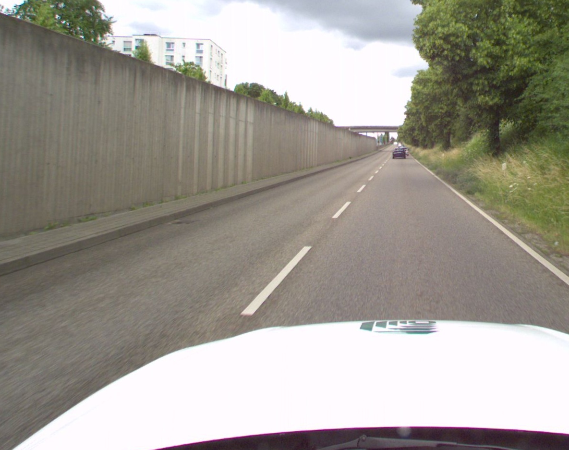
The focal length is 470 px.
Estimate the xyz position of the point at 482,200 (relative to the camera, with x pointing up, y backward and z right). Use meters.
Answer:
(0.62, -12.51, 5.67)

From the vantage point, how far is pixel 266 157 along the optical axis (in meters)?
21.2

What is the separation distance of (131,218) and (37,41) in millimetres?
3602

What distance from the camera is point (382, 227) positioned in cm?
887

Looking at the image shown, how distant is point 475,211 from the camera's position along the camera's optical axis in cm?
1045

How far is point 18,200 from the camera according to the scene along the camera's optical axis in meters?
8.41

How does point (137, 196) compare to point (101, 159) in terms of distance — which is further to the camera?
point (137, 196)

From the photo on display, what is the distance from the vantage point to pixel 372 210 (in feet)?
37.1

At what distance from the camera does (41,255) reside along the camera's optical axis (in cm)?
744

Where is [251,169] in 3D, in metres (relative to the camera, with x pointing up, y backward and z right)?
(2.21, -19.27, -1.14)

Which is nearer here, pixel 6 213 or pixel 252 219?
pixel 6 213

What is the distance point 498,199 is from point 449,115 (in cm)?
2839

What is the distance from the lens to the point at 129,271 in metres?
6.72

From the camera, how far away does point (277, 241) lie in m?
8.09

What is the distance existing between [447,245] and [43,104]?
23.0 feet

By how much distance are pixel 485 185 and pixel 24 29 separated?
1197cm

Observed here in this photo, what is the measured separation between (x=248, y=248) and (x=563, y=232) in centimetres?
517

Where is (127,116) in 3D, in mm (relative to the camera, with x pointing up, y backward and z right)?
(2380, -10960, -3269)

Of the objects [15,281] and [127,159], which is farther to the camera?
[127,159]

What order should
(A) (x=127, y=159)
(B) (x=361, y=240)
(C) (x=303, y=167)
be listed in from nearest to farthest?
(B) (x=361, y=240)
(A) (x=127, y=159)
(C) (x=303, y=167)

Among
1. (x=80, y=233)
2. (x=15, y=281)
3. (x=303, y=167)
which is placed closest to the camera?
(x=15, y=281)

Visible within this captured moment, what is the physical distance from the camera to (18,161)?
8.30m

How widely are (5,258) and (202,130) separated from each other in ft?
26.8
